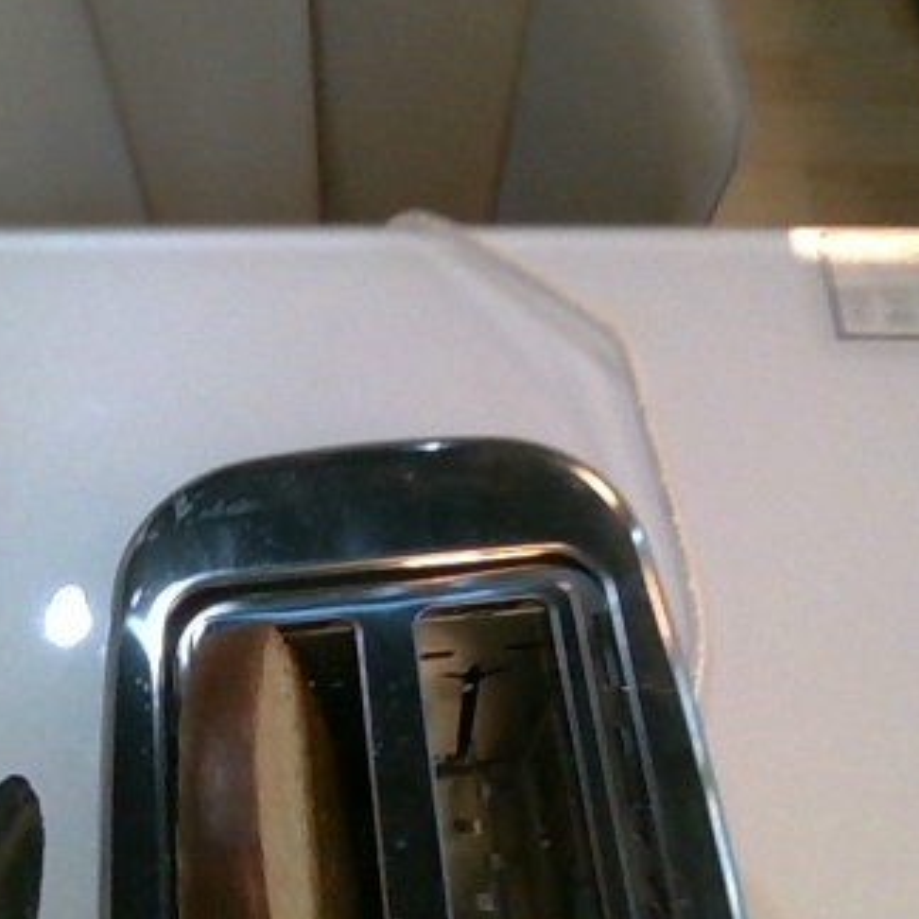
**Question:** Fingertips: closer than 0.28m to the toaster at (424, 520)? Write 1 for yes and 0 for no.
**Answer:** 1

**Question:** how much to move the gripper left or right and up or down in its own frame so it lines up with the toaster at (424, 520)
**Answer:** 0.004m left, then 0.075m down

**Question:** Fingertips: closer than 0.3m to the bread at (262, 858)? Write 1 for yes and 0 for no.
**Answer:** 1

